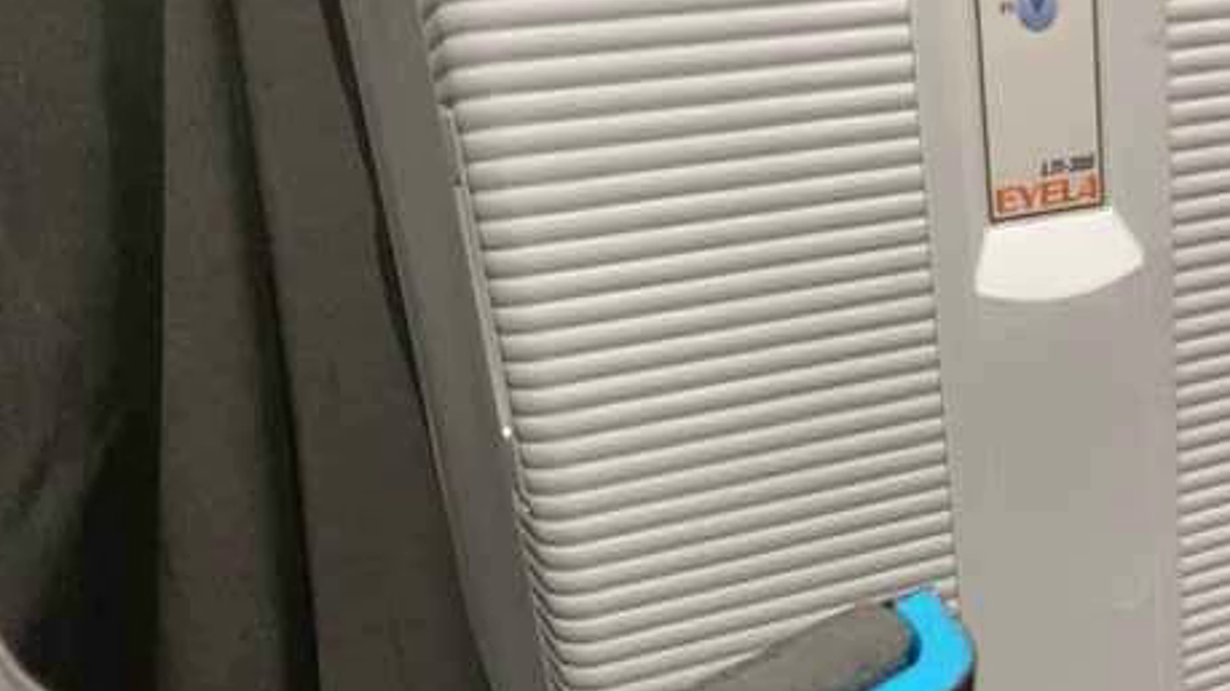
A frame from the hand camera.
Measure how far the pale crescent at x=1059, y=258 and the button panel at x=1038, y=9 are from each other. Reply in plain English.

Looks like 2.5 inches.

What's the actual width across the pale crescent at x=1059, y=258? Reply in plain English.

I'd estimate 0.9 inches.

